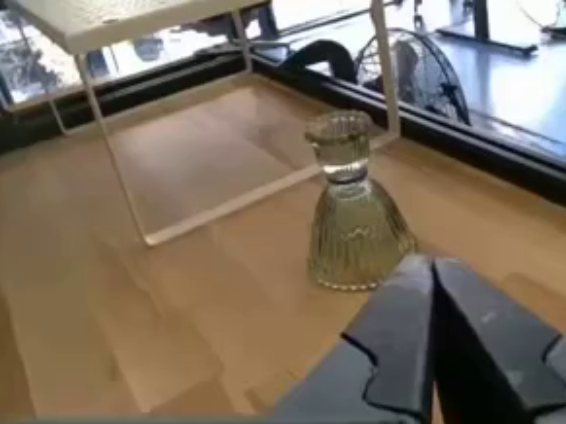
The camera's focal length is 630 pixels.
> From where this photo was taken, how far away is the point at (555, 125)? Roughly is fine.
236 cm
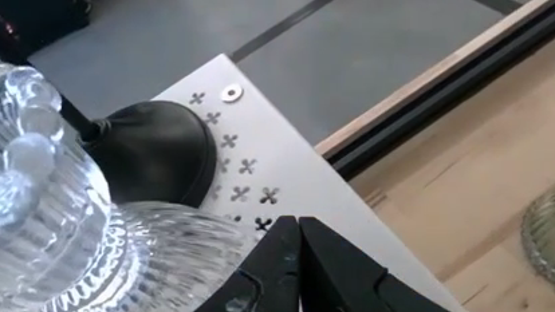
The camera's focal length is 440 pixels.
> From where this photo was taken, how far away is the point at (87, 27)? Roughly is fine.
245 cm
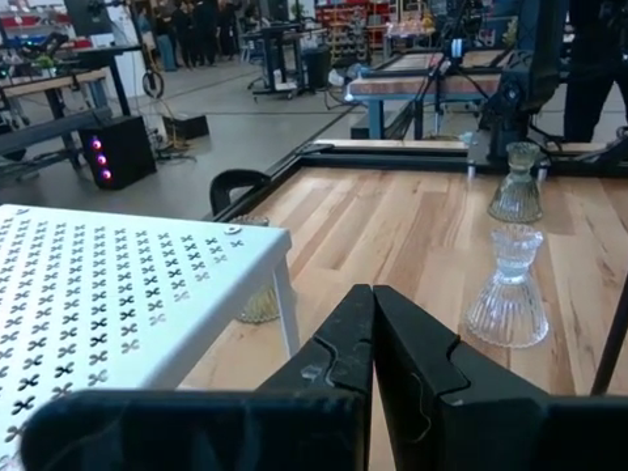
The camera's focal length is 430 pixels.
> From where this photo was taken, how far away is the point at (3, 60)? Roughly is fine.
345 cm
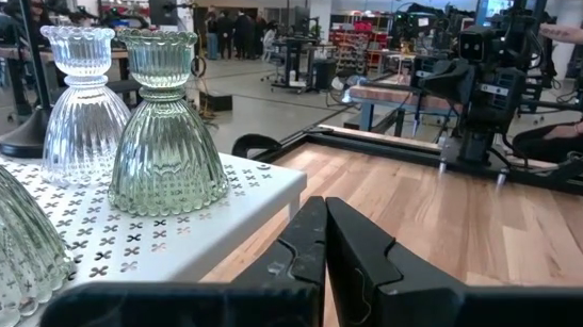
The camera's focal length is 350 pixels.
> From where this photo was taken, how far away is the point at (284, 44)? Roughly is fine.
509 cm
